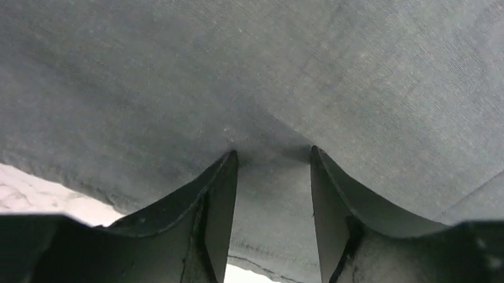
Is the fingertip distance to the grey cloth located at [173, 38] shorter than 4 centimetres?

nope

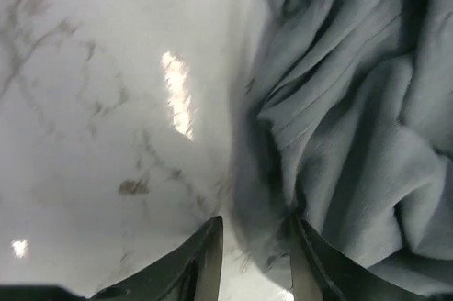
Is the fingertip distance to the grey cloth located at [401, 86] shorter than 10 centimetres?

yep

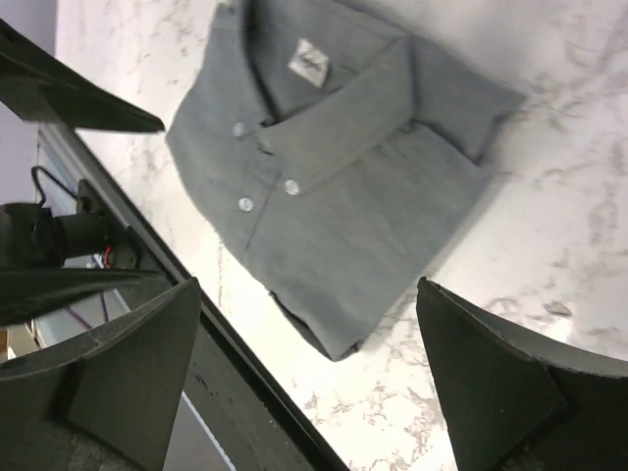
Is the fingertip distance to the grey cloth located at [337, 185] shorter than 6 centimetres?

nope

